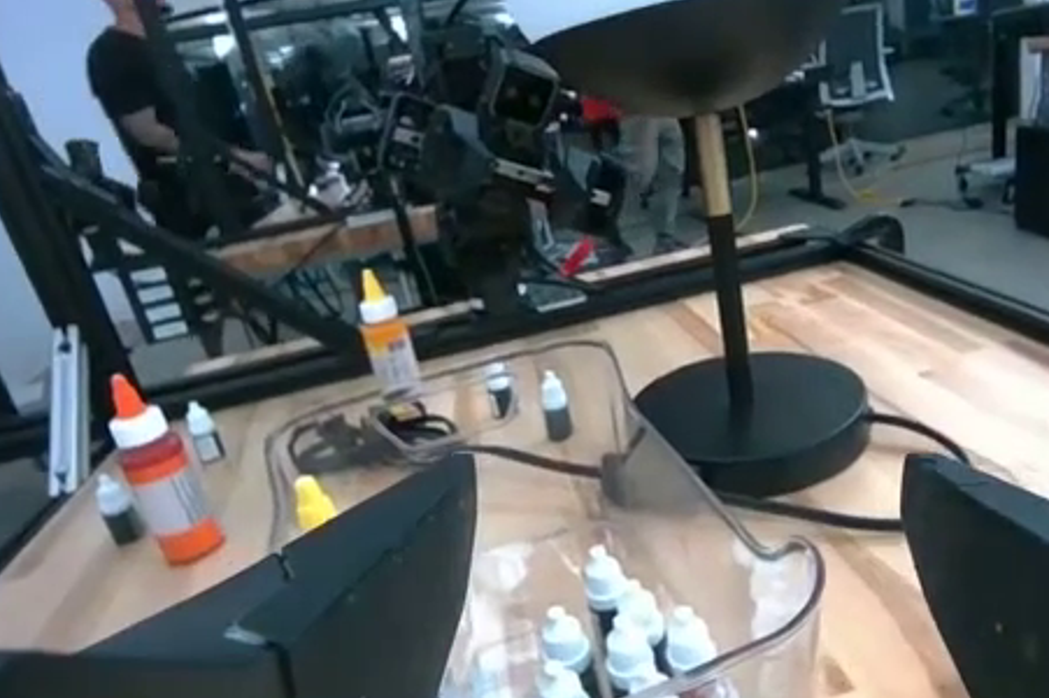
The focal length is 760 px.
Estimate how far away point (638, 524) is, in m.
0.408
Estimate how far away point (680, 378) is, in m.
0.535
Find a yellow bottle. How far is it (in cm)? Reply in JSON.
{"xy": [384, 326], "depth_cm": 59.7}
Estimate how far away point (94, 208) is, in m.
0.639
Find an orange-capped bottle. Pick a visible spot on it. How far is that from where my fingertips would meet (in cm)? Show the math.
Where the fingertips would meet: pixel (713, 502), depth ≈ 10.9 cm
Orange-capped bottle: pixel (157, 466), depth ≈ 44.2 cm
Forward = object depth - fingertip depth = 44.2 - 10.9 = 33.3 cm
Right of the fingertips ≈ -29.5 cm
Down from the fingertips ≈ 3.7 cm
Total distance = √(forward² + right² + down²) = √(33.3² + (-29.5)² + 3.7²) = 44.6 cm
